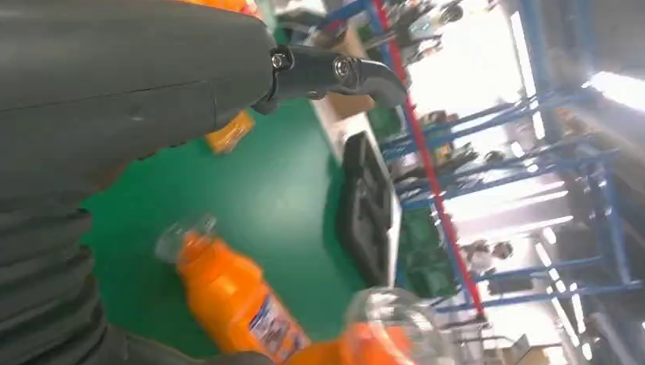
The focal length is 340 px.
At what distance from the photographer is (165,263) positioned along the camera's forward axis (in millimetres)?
332

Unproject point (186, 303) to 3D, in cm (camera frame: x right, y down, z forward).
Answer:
(-13.6, 12.1, 33.8)

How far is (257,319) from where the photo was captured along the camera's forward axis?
341 mm

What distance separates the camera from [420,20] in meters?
3.249

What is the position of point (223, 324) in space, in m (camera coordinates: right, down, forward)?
(-0.092, 0.133, 0.314)

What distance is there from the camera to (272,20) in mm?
815

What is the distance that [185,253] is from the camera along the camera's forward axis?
32.0 cm

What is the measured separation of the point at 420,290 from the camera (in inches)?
101.06

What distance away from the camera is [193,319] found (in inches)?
13.31

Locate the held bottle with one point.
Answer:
(230, 302)

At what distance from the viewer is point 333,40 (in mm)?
908
